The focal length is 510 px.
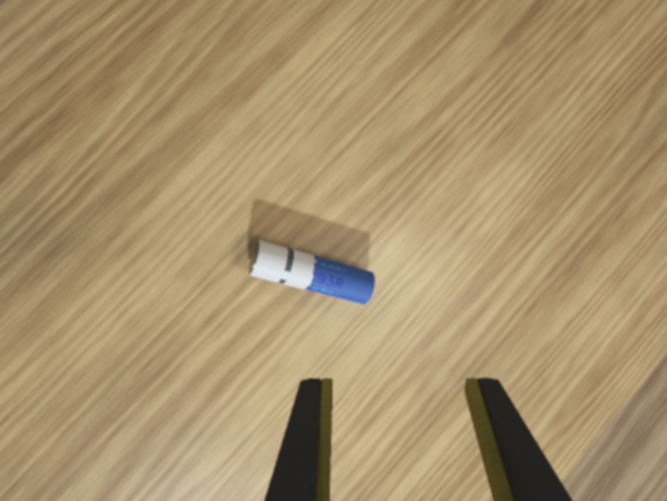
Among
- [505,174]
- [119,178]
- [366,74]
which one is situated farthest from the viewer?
[505,174]

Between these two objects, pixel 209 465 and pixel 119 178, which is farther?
pixel 209 465

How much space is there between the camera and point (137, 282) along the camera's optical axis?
19.6cm

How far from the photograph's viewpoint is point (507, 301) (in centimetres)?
24.4

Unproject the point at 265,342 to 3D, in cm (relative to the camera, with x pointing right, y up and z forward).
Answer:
(-2.8, -3.8, 21.3)

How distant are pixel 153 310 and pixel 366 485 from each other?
0.12 metres

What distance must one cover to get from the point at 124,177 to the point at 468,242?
0.487 feet

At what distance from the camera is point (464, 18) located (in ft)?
0.71

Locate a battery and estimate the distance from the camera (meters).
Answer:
(312,273), 0.200 meters

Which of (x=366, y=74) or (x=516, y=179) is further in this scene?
(x=516, y=179)

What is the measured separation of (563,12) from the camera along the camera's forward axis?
231 mm

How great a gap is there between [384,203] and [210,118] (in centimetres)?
8.0

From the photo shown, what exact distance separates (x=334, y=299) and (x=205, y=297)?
54mm

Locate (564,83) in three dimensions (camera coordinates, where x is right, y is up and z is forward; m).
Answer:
(0.109, 0.079, 0.236)

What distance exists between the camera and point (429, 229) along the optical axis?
22.7cm

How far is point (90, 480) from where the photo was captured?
0.661ft

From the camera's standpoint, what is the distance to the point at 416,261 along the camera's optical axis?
22.8 cm

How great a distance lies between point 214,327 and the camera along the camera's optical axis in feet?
0.68
